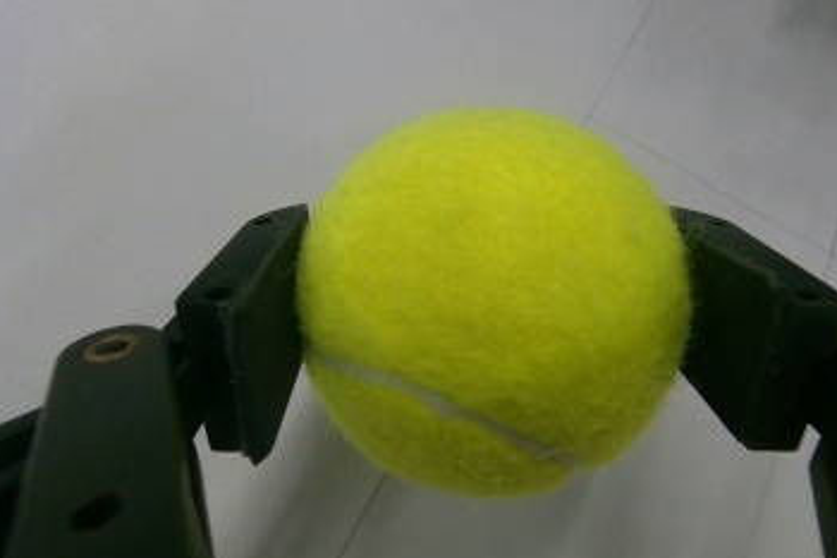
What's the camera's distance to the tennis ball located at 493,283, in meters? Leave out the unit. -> 0.077
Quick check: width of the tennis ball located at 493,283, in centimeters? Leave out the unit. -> 6.8
